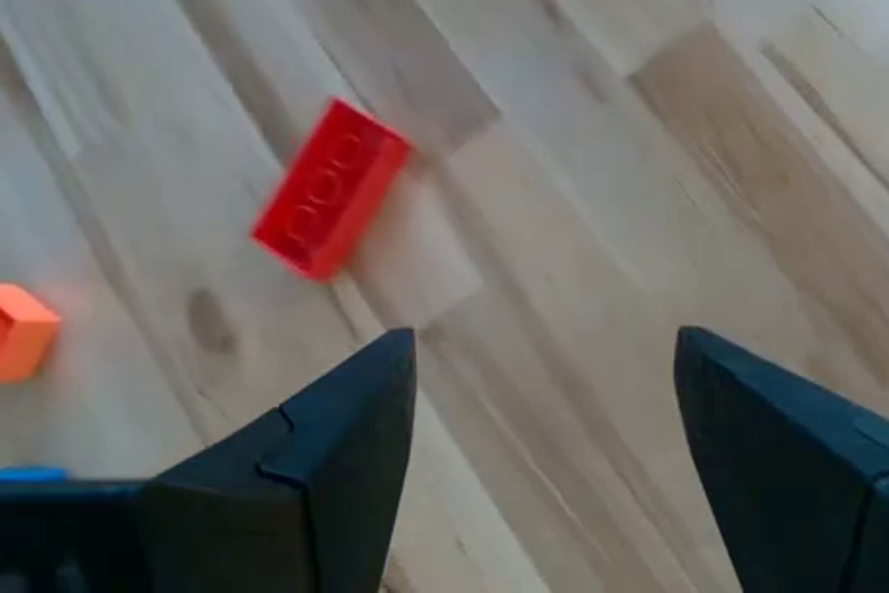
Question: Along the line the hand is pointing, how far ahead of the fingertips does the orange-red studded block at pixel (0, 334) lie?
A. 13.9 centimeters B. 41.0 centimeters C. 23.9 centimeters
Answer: A

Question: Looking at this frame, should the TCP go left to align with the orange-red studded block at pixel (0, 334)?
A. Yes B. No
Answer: A

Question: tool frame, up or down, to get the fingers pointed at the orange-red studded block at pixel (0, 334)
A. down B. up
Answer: A

